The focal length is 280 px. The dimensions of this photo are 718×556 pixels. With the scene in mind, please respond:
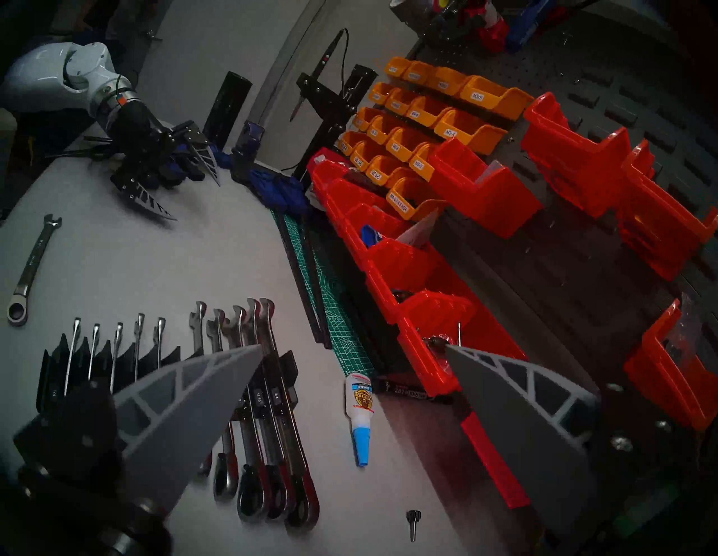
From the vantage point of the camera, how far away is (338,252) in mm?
634

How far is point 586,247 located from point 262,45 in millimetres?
2277

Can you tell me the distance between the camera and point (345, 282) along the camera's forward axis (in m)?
0.55

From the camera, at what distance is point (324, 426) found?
0.29 metres

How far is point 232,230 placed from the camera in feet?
1.50

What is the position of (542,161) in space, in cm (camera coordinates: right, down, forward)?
(21.7, -13.2, 28.5)

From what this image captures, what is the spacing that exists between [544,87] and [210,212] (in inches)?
24.76

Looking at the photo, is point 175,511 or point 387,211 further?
point 387,211

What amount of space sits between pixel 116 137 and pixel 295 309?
1.174 ft

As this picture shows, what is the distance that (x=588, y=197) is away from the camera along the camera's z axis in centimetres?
27.7

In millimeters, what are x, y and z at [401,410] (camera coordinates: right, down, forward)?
(66, 189, 369)

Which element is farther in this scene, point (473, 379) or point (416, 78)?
point (416, 78)

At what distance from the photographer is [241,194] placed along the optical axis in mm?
576

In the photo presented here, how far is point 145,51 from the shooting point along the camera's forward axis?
1.36 meters

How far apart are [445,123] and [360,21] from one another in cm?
177.6

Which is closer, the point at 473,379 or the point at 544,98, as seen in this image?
the point at 473,379

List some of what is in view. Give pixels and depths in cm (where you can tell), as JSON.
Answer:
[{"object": "black rack", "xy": [59, 372]}, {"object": "small screw", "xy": [412, 523], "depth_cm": 24.2}, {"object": "glue bottle", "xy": [359, 411], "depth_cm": 30.3}]

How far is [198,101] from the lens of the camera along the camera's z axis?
69.04 inches
